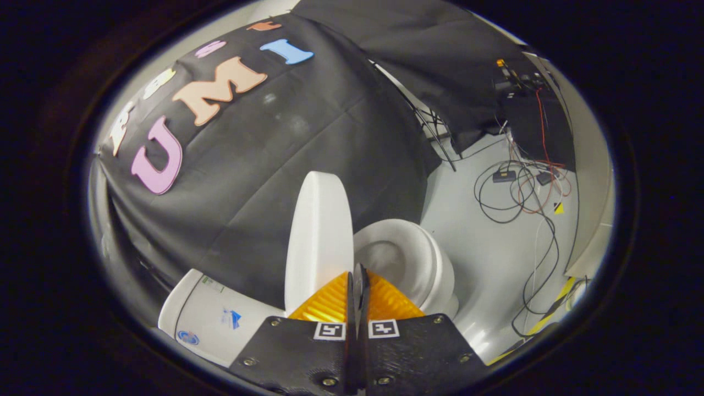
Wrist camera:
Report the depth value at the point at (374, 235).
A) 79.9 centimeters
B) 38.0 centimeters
B

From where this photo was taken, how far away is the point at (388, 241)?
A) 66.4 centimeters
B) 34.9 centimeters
B

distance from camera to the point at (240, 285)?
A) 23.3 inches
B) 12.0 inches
A

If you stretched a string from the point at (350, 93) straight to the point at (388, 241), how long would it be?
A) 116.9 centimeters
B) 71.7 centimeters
B

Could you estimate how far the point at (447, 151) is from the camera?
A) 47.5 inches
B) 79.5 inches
A

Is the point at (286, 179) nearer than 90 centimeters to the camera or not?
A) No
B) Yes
B

